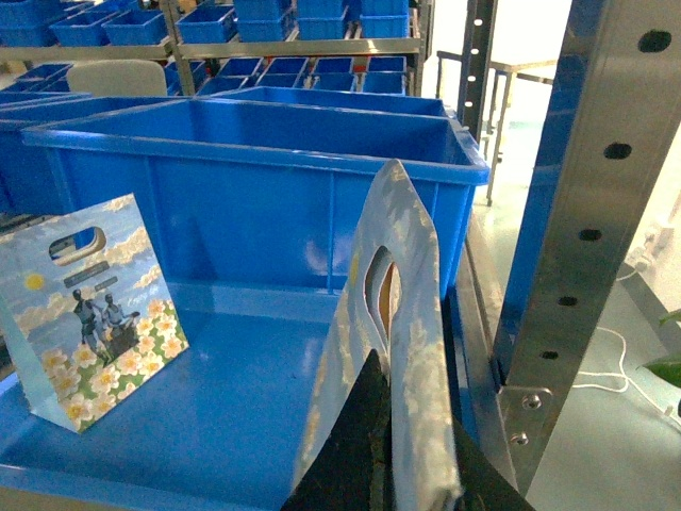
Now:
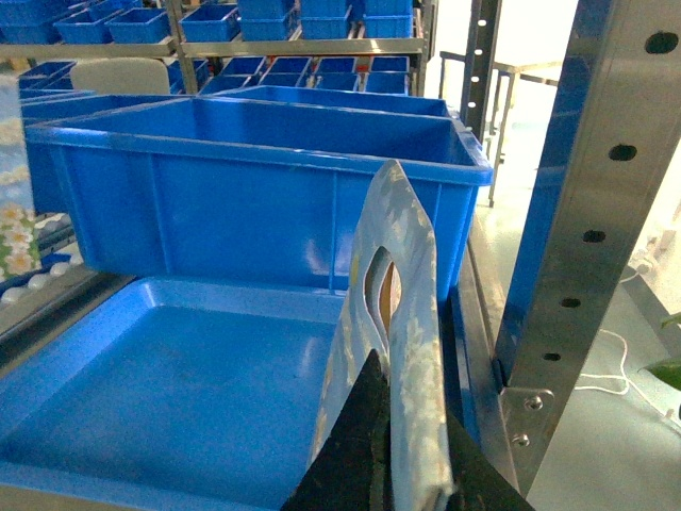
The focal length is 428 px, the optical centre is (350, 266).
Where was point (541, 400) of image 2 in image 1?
[539, 399]
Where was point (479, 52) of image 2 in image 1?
[475, 52]
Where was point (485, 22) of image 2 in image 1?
[481, 22]
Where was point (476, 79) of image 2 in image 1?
[472, 78]
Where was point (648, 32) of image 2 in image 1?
[641, 30]
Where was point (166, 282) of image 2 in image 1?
hidden
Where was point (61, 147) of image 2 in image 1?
[57, 150]
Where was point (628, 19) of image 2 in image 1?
[621, 18]
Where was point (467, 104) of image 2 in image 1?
[464, 104]
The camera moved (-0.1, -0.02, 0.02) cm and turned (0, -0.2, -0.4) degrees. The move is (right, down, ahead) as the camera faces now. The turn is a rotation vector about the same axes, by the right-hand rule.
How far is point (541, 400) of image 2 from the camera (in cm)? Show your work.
In image 1: (539, 399)
Lens distortion: small
With the camera's turn undone = (539, 399) rotated by (0, 0.2, 0.4) degrees = (540, 401)
Shift in x = 540 - 541 = -1 px, too small to triangulate
Depth by eye ≈ 32.7 cm
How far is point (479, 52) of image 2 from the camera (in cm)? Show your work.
In image 1: (475, 52)
Lens distortion: small
With the camera's turn undone = (475, 52) rotated by (0, 0.2, 0.4) degrees = (478, 53)
Shift in x = 478 - 479 = -1 px, too small to triangulate
Depth by eye ≈ 78.4 cm
